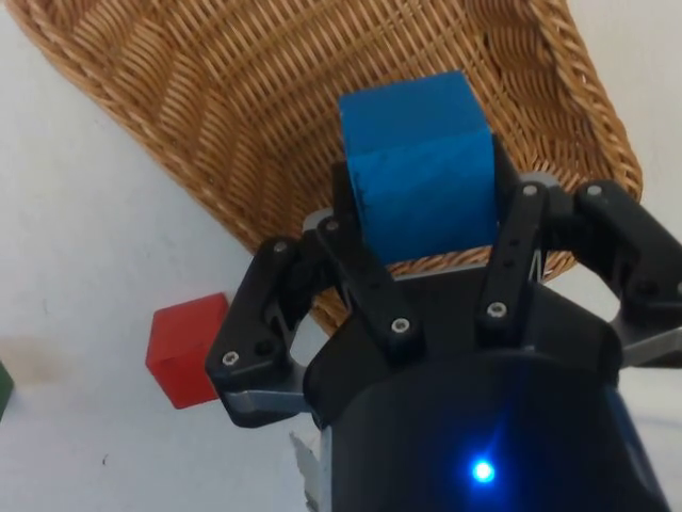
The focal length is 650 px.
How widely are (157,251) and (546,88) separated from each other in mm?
250

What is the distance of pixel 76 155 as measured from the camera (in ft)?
1.207

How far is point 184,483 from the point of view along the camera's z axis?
0.577 metres

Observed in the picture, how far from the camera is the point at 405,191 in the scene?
196 mm

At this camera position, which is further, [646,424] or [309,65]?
[646,424]

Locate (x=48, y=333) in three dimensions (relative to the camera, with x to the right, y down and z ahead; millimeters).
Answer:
(-202, 45, 449)

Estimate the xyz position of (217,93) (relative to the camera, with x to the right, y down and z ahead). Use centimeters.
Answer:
(-6.5, -9.0, 33.7)

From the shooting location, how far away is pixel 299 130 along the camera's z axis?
35.6 centimetres

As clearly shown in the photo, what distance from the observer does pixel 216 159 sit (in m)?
0.324

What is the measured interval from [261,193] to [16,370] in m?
0.252

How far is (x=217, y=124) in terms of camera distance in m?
0.331

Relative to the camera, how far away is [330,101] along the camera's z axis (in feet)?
1.144

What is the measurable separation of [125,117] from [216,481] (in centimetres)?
38.7

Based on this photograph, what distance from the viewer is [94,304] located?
0.437 meters

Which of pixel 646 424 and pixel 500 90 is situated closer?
pixel 500 90

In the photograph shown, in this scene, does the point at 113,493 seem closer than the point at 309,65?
No

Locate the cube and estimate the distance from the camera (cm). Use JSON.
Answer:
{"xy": [418, 177], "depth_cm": 19.3}

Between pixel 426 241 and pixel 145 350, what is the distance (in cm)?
32.0
